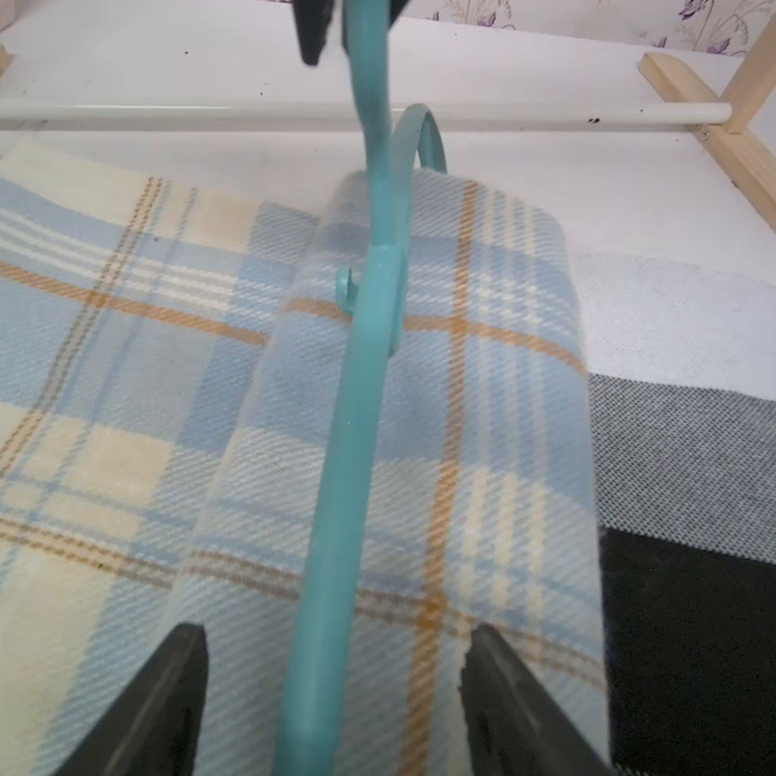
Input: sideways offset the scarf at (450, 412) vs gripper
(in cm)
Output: About 4.1 cm to the right.
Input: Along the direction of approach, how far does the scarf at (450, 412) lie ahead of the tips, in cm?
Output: Close to 7.9 cm.
